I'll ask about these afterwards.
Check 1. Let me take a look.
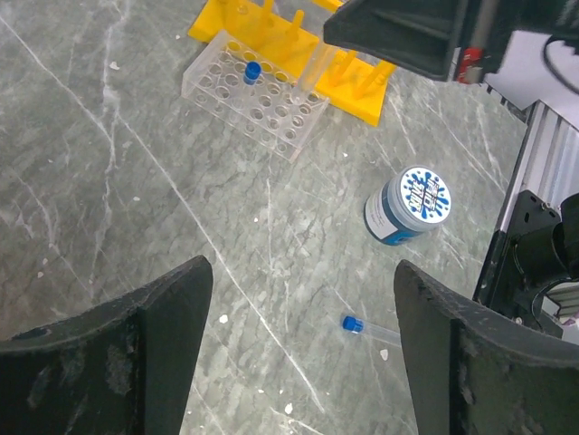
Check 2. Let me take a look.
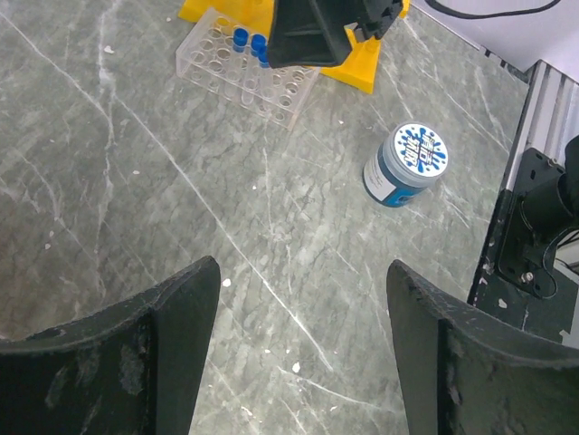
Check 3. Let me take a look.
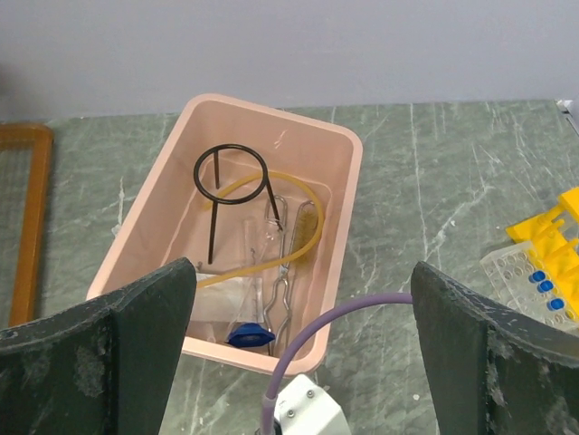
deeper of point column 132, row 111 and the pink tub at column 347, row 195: point column 132, row 111
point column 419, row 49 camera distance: 60.8 centimetres
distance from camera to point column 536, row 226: 58.4 centimetres
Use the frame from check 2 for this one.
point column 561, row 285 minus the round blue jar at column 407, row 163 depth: 7.2 centimetres
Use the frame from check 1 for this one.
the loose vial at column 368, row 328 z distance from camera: 37.8 centimetres
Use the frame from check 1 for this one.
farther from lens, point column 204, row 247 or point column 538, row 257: point column 538, row 257
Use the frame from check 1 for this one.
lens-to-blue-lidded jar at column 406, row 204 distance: 35.8 centimetres
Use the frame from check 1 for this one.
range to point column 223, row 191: 38.3 centimetres
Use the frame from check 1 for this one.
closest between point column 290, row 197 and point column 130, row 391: point column 130, row 391
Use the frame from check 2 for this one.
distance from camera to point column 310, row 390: 33.1 centimetres
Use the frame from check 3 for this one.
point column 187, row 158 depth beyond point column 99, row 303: 37.6 centimetres
